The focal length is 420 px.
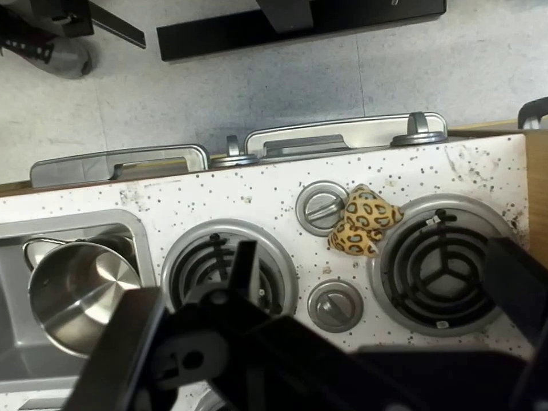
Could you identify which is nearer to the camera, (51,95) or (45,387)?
(45,387)

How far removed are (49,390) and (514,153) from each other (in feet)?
1.717

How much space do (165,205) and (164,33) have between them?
0.642m

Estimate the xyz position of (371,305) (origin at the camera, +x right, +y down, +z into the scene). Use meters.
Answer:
(0.089, 0.091, 0.376)

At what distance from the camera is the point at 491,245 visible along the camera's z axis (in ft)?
0.508

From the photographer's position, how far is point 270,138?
505 mm

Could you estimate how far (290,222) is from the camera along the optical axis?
0.385m

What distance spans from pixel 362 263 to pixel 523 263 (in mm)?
243

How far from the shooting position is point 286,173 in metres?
0.379

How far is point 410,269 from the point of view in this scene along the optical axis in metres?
0.354

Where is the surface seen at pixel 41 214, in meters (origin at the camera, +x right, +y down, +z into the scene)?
(-0.227, 0.009, 0.428)

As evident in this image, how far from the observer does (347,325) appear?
0.379 meters

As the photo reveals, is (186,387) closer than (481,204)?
No

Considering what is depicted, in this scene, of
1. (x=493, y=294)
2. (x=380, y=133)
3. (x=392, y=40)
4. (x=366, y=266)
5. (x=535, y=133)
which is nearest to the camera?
(x=493, y=294)

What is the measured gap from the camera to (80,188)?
1.375 ft

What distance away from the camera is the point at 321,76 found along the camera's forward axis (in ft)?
2.908

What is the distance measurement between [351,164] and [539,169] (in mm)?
146

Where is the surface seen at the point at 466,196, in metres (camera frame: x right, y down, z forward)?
(0.162, -0.008, 0.344)

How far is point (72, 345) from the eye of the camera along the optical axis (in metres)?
0.473

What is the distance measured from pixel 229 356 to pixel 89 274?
0.413 m

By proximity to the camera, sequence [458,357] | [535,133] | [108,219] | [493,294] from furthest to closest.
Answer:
1. [108,219]
2. [535,133]
3. [493,294]
4. [458,357]

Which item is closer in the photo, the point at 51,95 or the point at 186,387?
the point at 186,387

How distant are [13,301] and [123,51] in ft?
2.042
